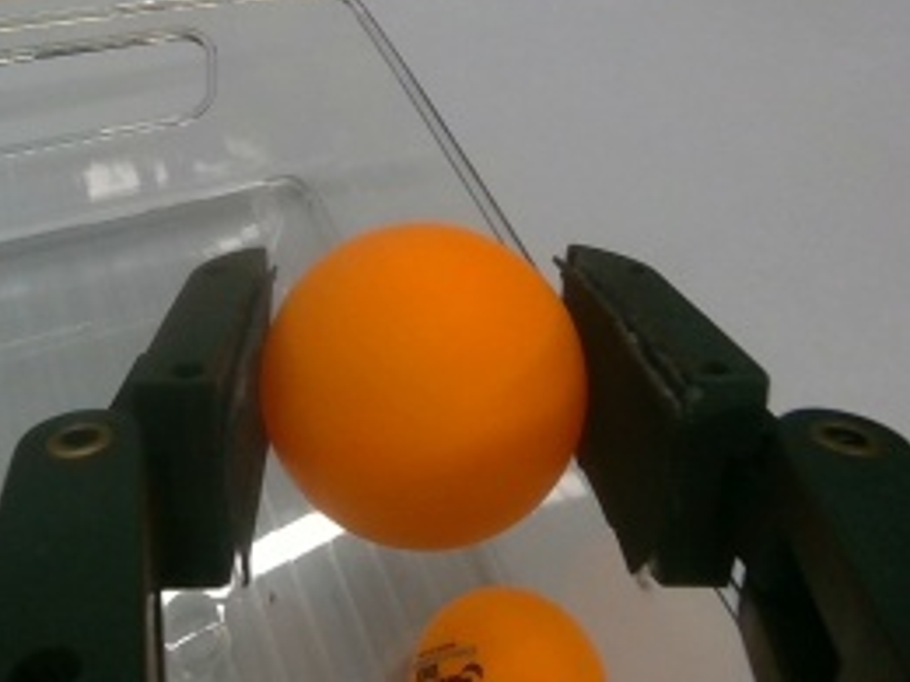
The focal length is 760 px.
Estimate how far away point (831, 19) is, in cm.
37.6
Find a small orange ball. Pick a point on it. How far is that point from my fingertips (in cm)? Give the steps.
Where the fingertips would meet: pixel (408, 312), depth ≈ 11.4 cm
Small orange ball: pixel (498, 638), depth ≈ 14.9 cm
Ahead = object depth - fingertip depth = 14.9 - 11.4 = 3.5 cm
Right of the fingertips ≈ 2.1 cm
Down from the fingertips ≈ 6.7 cm
Straight-line distance = sqrt(ahead^2 + right^2 + down^2) = sqrt(3.5^2 + 2.1^2 + 6.7^2) = 7.8 cm
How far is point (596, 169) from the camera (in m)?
0.29
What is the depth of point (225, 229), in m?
0.24
